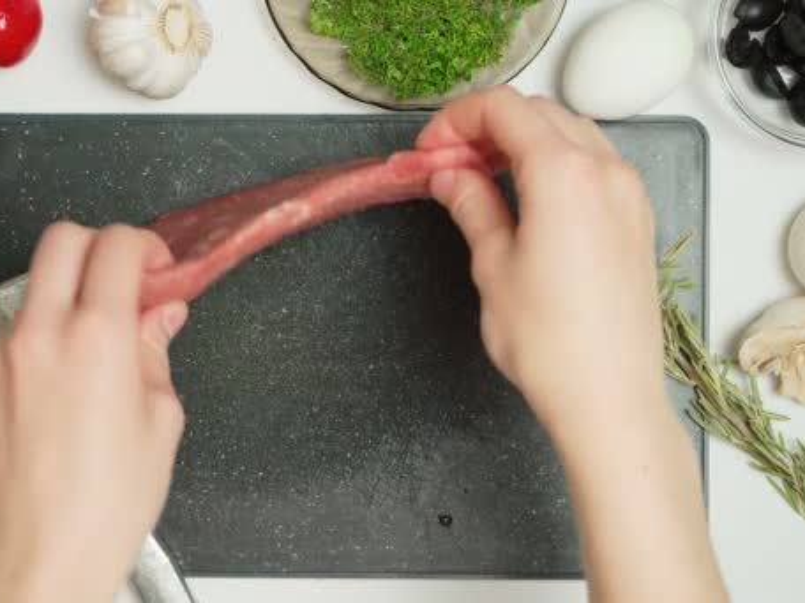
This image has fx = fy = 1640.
the black speckled cutting board seen at <302, 348> depth value: 75 cm.
the raw meat strip seen at <283, 214> observed depth: 67 cm.
depth at the rosemary sprig seen at <740, 409>: 73 cm.
